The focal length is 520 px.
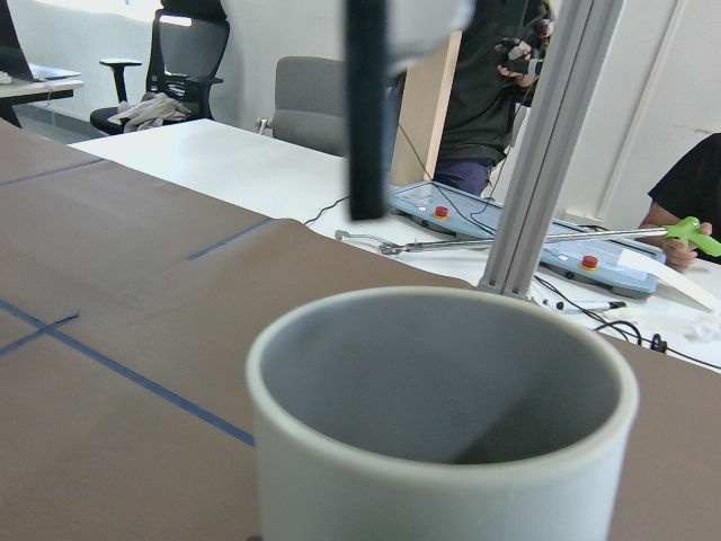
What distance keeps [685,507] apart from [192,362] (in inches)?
18.85

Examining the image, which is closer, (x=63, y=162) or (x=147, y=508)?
(x=147, y=508)

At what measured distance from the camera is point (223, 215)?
85.2 cm

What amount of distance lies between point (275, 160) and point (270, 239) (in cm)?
72.3

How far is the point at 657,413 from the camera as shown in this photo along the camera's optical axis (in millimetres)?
561

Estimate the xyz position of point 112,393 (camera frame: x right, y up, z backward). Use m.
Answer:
(-0.232, -0.116, -0.484)

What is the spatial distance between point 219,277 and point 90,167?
0.470 m

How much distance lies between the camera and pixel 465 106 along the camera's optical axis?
153.2 centimetres

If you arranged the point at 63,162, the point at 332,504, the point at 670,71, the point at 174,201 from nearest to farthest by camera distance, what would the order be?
1. the point at 332,504
2. the point at 174,201
3. the point at 63,162
4. the point at 670,71

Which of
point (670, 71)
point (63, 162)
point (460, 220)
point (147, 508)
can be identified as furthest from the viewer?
point (670, 71)

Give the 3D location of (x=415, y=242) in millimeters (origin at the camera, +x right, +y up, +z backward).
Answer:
(106, 51, -1034)

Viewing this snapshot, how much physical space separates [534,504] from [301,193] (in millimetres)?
1197

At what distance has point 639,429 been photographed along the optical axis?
53.4cm

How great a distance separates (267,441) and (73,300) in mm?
562

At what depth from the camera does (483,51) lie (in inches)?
58.30

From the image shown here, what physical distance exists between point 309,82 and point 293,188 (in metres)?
1.329

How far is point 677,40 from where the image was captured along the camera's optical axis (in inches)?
80.76

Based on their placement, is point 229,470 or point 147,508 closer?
point 147,508

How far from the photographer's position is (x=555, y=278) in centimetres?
101.7

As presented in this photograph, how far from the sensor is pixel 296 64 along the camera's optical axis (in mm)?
2404

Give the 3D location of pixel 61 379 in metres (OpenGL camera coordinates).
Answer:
(-0.284, -0.104, -0.491)

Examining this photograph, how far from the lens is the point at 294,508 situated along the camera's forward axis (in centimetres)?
13.0

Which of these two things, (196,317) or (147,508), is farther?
(196,317)
